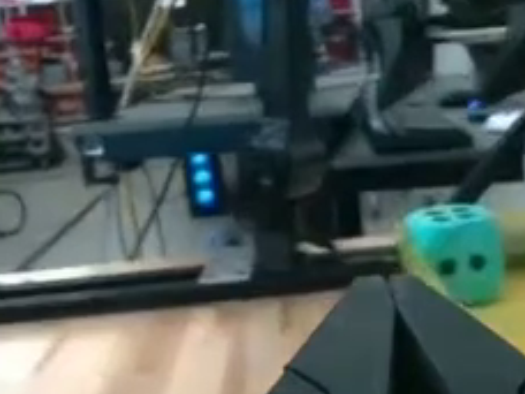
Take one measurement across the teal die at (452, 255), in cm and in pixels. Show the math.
Actual size ≈ 8.8 cm
Opposite edges: (408, 255), (503, 255)
Apparent size = 503 - 408 = 95 px
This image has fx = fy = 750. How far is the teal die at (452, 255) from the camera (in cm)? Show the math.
Depth = focal length * actual size / apparent size = 750 * 8.8 / 95 = 69.5 cm
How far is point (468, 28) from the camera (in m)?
0.582
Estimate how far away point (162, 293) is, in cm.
78.6
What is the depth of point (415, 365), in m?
0.084
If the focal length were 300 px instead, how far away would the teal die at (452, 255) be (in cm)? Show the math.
Depth = focal length * actual size / apparent size = 300 * 8.8 / 95 = 27.8 cm
